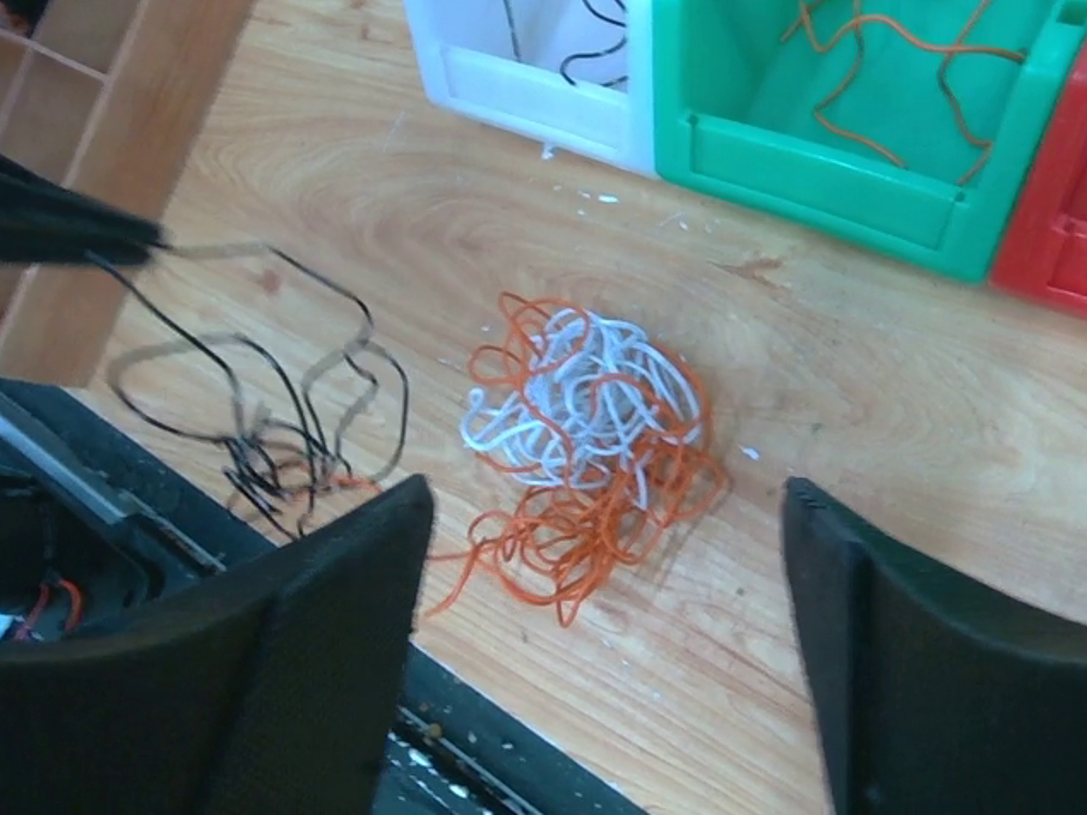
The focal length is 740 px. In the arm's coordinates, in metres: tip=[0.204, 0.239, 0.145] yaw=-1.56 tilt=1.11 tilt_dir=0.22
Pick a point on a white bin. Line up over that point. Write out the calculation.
White bin: pixel (497, 40)
Where the gripper would land: (763, 519)
Gap right in the picture ≈ -0.106 m
Gap up in the picture ≈ 0.209 m
Picture right, in the arm's axes = (cos(yaw), sin(yaw)) = (cos(-1.56), sin(-1.56)) = (0.011, -1.000)
Picture up, in the arm's axes = (-sin(yaw), cos(yaw)) = (1.000, 0.011)
Move = gap right × picture right + gap up × picture up = -0.106 × (0.011, -1.000) + 0.209 × (1.000, 0.011) = (0.208, 0.108) m
New position = tip + move = (0.204, 0.239) + (0.208, 0.108) = (0.412, 0.347) m
Distance to move = √(0.208² + 0.108²) = 0.234 m
Lined up already (within 0.02 m)? 0.234 ≥ 0.02, so no
